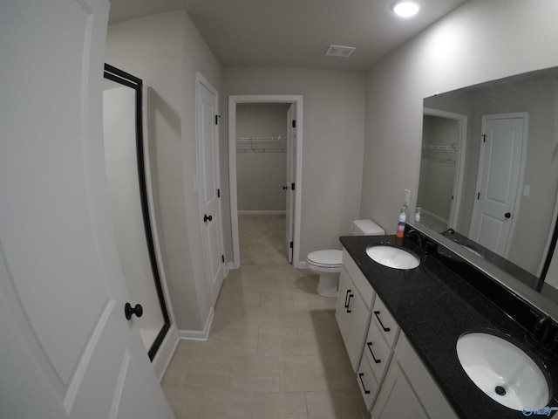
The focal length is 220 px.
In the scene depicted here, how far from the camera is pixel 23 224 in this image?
0.43m

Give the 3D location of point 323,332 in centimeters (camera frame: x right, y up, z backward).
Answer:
(39, -109, -195)

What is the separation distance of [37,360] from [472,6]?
221 centimetres

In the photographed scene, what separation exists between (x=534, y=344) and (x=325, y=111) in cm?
237

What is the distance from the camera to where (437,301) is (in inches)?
41.8

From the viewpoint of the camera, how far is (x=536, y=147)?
946mm

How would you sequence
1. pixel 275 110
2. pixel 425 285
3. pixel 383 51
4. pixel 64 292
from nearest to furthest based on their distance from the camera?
pixel 64 292 → pixel 425 285 → pixel 383 51 → pixel 275 110

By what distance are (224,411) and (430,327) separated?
4.31 ft

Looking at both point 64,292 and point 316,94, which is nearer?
point 64,292

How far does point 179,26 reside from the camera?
1.35 metres

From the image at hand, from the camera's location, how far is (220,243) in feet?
8.26

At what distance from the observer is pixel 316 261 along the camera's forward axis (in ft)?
7.51

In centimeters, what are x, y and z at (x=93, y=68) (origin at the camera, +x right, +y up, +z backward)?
(-56, 43, -66)

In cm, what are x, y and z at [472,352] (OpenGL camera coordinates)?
(77, -57, -87)

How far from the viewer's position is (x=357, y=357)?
55.9 inches

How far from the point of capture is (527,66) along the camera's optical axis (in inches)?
38.5

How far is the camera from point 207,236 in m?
2.05

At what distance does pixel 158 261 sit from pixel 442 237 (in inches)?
79.3

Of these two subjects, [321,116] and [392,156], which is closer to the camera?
[392,156]

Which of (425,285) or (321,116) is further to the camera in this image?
(321,116)

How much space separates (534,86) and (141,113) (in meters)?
2.03

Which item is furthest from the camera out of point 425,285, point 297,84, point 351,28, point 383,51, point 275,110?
point 275,110

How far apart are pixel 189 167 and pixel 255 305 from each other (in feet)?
5.00
